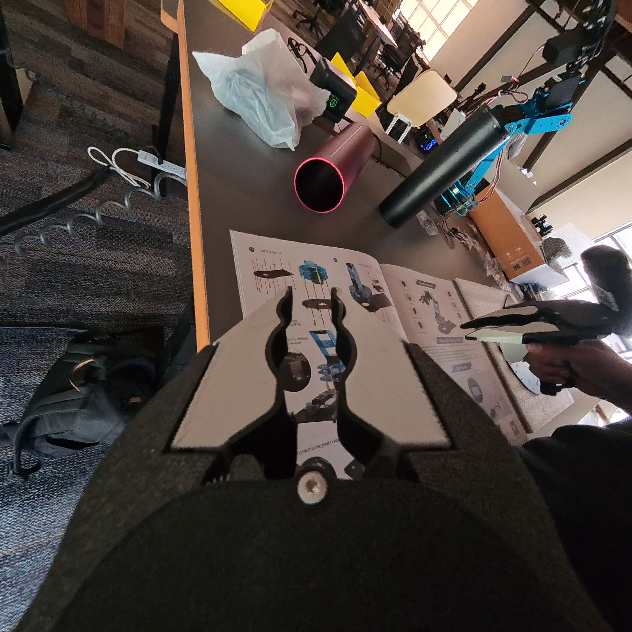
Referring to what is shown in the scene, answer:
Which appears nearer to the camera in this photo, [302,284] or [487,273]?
[302,284]

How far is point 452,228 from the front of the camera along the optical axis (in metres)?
0.632

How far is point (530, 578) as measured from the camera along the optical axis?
41mm

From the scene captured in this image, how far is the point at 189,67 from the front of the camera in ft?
1.021

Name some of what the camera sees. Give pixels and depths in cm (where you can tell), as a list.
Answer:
- booklet (345,294)
- matt grey table (239,177): 27.9 cm
- satin maroon metal tube (336,171)

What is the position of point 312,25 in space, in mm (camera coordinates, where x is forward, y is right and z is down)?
(4306, -56, -4712)

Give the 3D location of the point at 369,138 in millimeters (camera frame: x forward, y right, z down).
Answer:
(397, 80, -266)

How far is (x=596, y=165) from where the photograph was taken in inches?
189.95

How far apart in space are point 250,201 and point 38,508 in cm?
113.1

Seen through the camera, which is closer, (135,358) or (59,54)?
(135,358)

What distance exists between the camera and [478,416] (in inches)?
2.74

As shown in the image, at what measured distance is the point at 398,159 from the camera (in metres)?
0.639

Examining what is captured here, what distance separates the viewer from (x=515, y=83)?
17.34 inches

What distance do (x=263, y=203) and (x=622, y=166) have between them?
24.051 ft

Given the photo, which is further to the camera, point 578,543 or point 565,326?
point 565,326

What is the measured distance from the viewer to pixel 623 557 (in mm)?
211

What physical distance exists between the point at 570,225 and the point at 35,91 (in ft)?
8.027
